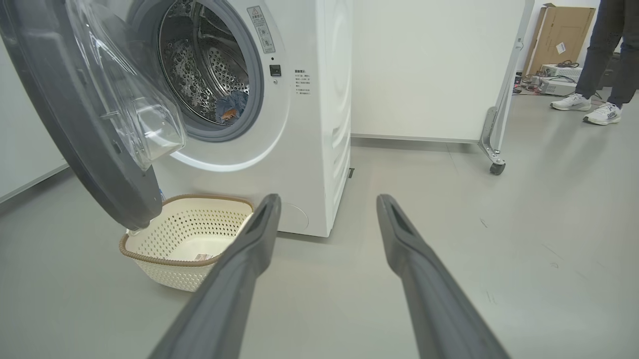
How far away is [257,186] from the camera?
0.615 metres

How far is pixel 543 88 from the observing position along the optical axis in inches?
72.98

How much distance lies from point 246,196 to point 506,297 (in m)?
0.653

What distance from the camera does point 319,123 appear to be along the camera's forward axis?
1.599ft

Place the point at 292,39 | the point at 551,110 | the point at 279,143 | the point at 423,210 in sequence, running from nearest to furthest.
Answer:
the point at 292,39
the point at 279,143
the point at 423,210
the point at 551,110

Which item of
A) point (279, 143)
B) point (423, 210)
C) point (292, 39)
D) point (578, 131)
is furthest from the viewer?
point (578, 131)

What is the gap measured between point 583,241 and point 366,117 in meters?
0.815

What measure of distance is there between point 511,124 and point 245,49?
4.985ft

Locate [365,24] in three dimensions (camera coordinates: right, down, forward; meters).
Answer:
(0.173, -0.557, 0.878)

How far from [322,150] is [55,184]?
127.1 cm

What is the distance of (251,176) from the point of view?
0.604 meters

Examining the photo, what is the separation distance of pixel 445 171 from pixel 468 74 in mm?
373

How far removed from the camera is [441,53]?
88.4 centimetres

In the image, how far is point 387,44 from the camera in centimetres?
90.1

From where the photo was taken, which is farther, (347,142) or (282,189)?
(347,142)

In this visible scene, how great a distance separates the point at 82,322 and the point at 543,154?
65.82 inches

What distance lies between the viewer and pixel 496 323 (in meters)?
0.484

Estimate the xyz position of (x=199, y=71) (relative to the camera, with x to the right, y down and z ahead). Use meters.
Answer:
(-0.363, -0.330, 0.753)

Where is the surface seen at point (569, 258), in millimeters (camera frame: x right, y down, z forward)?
(649, 206, 602)

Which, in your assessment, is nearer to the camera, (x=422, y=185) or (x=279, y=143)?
(x=279, y=143)

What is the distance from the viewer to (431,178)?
943 mm

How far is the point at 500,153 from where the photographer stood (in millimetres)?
1085

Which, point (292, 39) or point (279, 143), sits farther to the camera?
point (279, 143)
